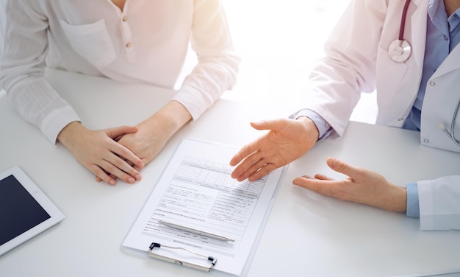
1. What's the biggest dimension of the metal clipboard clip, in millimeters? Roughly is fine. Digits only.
114
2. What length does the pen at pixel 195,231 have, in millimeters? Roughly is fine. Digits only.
138
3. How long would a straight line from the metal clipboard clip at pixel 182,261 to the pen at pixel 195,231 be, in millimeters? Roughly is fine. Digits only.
66
